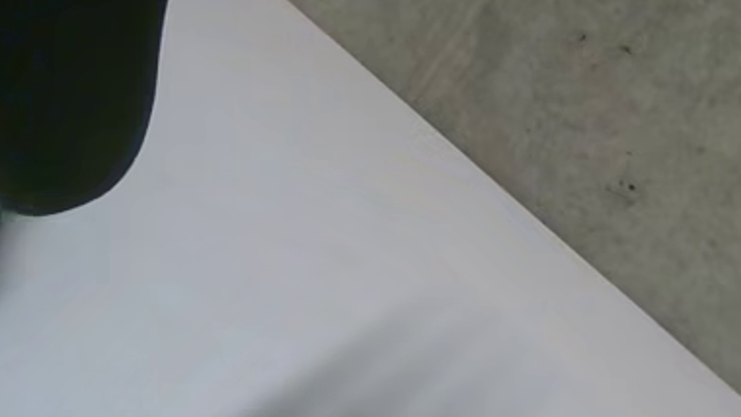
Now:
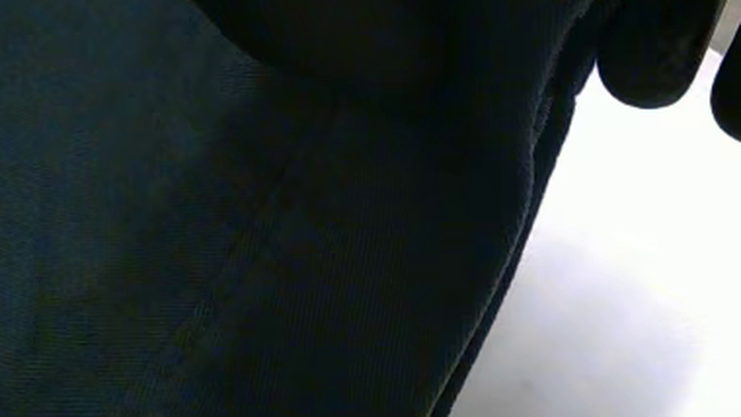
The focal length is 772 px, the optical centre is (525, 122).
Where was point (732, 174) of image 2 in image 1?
[432, 278]
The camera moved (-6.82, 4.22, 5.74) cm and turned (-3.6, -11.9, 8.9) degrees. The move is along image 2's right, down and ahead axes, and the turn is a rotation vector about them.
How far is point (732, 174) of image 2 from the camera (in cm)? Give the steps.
Match in image 1: (432, 278)
Lens distortion: small
With the camera's turn undone = (432, 278) rotated by (3.6, 11.9, -8.9) degrees = (614, 228)
Shift in x = 614 - 732 = -118 px
Pixels from centre = 614 - 525 = 89 px
Depth = (focal length · move right - pixels from centre · move ahead) / shift = (772 · (-6.82) - 89 · 5.74) / (-118) = (-5265.04 - 510.86) / (-118) = -5775.9 / (-118) = 48.9 cm
